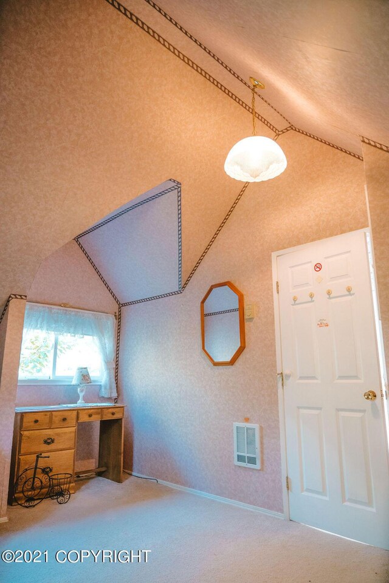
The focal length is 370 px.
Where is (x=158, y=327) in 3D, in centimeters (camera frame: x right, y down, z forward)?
(-43, 43, 443)

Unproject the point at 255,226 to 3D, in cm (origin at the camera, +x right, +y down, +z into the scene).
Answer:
(59, -62, 360)

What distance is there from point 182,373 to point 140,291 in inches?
47.1

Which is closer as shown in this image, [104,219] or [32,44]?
[32,44]

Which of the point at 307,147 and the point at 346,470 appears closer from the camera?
the point at 346,470

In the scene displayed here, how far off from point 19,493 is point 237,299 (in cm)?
260

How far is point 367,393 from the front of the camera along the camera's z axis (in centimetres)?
262

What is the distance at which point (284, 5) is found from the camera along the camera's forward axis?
4.29ft

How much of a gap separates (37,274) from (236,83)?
296 cm

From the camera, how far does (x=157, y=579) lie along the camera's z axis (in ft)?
6.81

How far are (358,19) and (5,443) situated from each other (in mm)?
3385

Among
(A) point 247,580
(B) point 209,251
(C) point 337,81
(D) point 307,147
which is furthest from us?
(B) point 209,251

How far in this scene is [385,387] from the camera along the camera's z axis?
2539 millimetres

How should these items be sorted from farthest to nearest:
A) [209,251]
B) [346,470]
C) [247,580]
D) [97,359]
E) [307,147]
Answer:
[97,359], [209,251], [307,147], [346,470], [247,580]

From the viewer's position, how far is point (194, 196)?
3.57m

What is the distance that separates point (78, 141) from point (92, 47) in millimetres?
599

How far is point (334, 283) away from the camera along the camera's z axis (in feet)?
9.66

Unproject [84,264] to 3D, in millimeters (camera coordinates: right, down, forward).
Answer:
(-1393, -343, 4750)

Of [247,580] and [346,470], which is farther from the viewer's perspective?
[346,470]

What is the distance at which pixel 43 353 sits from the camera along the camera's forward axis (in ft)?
13.9

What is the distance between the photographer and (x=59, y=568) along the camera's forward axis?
7.20 feet

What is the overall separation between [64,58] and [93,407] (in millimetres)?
3147

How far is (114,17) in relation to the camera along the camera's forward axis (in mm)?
2123
